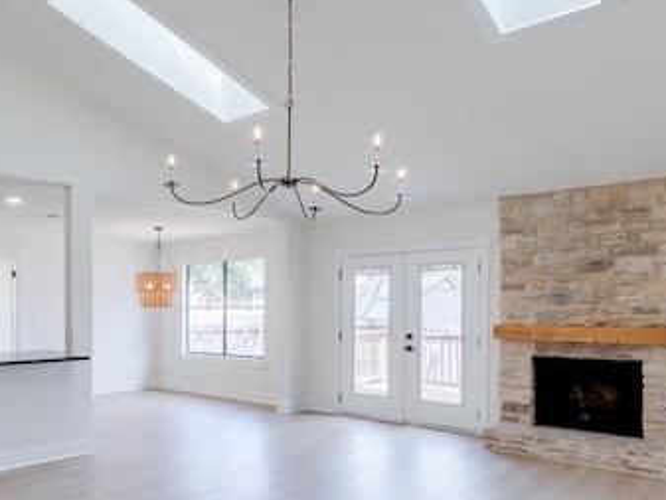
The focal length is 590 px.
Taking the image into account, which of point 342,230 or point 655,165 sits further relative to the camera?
point 342,230

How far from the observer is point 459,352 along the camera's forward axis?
654 cm

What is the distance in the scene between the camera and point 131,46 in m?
4.50

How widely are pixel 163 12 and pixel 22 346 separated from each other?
220 inches

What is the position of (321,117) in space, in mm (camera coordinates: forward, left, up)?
(4995, 133, 1058)

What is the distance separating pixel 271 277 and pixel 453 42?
173 inches

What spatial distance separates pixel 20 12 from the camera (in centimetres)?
410

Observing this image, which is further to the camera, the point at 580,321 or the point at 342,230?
the point at 342,230

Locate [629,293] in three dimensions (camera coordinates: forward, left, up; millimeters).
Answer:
(5584, -2495, -410)

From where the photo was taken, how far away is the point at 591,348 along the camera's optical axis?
575 centimetres

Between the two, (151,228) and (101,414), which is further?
(151,228)

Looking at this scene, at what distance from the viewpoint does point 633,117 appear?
4.68 m

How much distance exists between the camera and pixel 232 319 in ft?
28.6

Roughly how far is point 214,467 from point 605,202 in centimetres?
412

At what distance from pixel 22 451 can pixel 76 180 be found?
2343mm

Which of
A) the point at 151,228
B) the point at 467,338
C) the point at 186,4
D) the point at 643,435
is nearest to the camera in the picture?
the point at 186,4

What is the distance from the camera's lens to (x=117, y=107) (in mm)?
5151

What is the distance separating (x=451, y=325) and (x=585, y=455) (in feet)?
6.19

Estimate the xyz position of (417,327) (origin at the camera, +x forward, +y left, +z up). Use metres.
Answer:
(6.83, -0.91, -0.89)

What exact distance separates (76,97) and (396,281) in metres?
3.94

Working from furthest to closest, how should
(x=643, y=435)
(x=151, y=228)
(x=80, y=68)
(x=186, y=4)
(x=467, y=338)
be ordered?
1. (x=151, y=228)
2. (x=467, y=338)
3. (x=643, y=435)
4. (x=80, y=68)
5. (x=186, y=4)

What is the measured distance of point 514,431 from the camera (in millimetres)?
5592

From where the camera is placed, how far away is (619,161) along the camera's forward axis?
5330 millimetres
